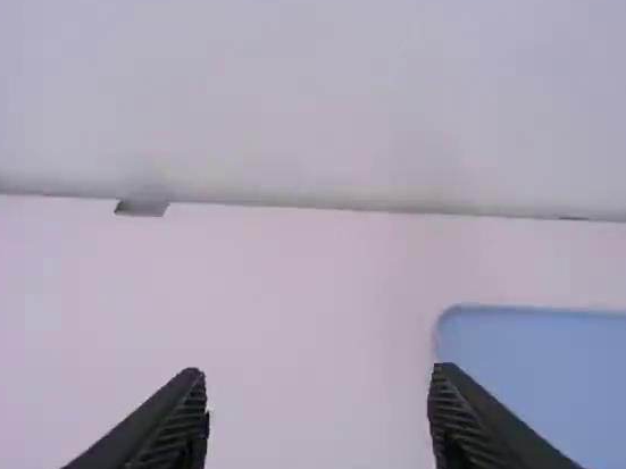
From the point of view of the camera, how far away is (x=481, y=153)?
540mm

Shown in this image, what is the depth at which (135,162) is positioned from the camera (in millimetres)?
580

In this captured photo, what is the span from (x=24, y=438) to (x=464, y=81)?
53.2cm

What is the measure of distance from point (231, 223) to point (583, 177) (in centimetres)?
44.7

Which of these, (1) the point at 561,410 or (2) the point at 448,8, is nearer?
(1) the point at 561,410

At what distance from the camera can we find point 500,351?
0.422 metres

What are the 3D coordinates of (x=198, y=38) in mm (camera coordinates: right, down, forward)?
(-122, -209, 470)

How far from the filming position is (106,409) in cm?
37.7

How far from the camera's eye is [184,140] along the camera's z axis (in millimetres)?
554

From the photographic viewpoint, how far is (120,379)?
398 mm

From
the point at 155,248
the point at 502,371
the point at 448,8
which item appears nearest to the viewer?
the point at 502,371

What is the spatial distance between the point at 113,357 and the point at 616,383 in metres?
0.461

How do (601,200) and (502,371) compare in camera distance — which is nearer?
(502,371)

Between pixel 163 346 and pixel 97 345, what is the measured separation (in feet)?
0.204

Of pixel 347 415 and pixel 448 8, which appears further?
pixel 448 8

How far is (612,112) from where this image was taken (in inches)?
19.51

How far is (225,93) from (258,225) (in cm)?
16.1

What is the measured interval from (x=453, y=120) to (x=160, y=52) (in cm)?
33.9

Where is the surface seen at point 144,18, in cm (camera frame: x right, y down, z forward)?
(-17.6, -22.6, 46.0)

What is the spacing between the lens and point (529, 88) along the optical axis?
1.584ft

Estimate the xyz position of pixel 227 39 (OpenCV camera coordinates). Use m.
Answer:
(-0.090, -0.208, 0.469)

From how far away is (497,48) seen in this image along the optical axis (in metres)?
0.458

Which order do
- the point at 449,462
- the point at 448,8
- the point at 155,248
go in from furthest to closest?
the point at 155,248 > the point at 448,8 > the point at 449,462
